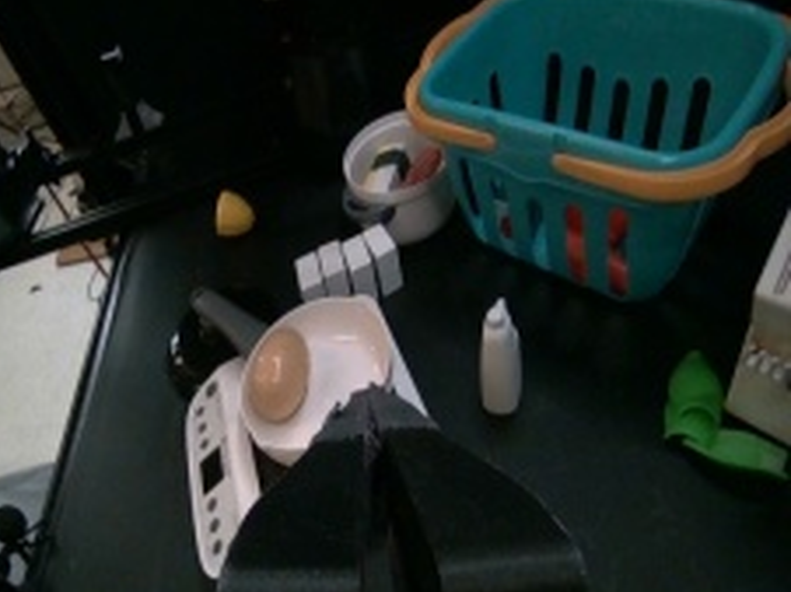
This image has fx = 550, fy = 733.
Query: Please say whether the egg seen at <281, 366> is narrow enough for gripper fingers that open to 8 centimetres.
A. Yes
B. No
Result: A.
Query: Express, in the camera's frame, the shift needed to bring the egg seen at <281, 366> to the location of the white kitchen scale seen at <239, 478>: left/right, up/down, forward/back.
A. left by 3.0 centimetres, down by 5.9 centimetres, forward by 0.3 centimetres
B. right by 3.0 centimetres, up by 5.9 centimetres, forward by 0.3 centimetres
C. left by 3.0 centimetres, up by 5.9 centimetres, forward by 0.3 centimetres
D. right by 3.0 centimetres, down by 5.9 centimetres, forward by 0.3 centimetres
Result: A.
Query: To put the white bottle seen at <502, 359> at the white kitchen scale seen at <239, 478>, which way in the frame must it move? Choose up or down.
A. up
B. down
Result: B.
